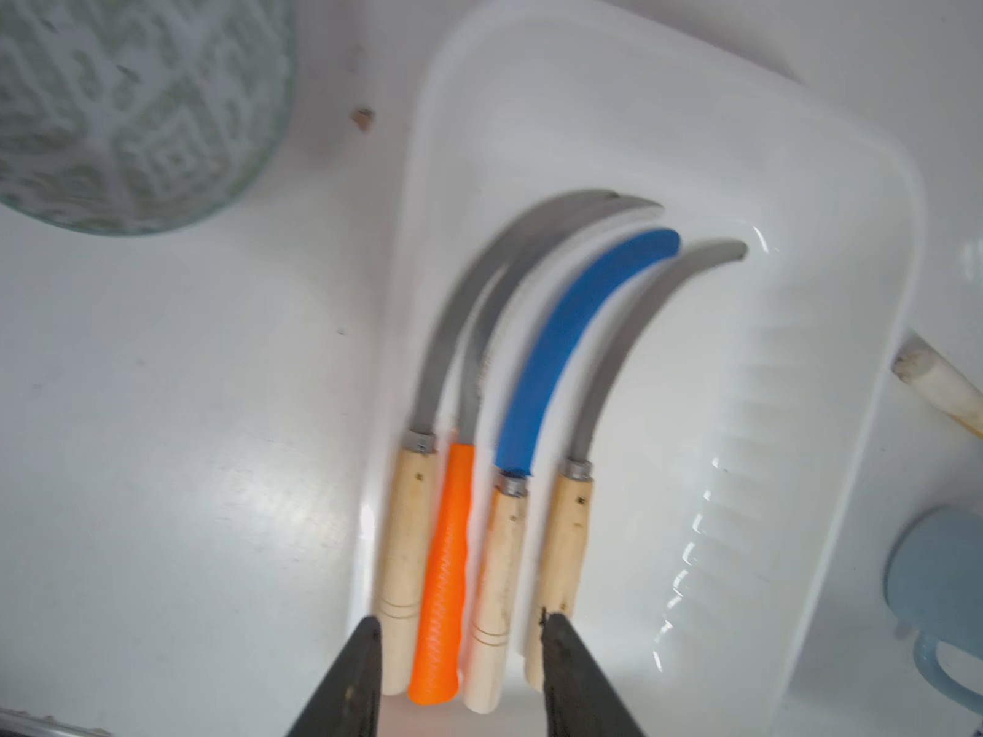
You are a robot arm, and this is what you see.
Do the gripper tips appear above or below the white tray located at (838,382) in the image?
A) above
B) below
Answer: B)
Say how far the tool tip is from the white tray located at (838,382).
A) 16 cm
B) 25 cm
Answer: B)
